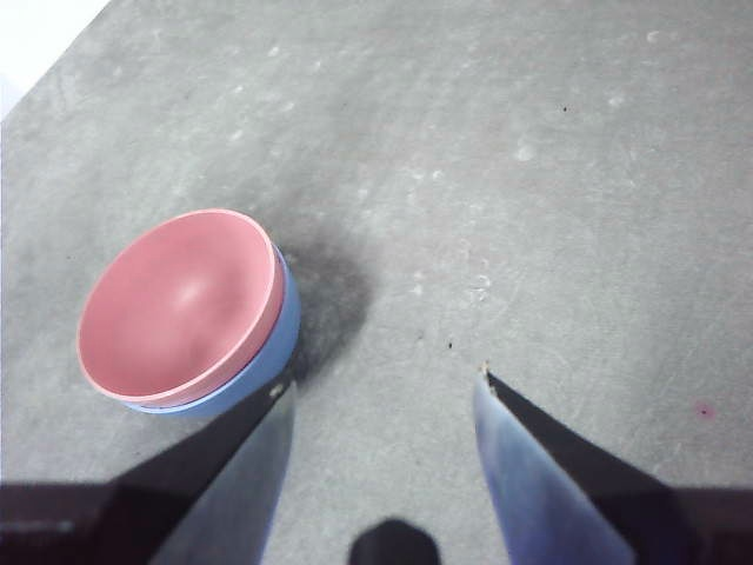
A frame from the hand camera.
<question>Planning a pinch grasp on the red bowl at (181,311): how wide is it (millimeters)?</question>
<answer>140 millimeters</answer>
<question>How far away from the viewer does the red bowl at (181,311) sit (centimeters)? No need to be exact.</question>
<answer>43 centimeters</answer>
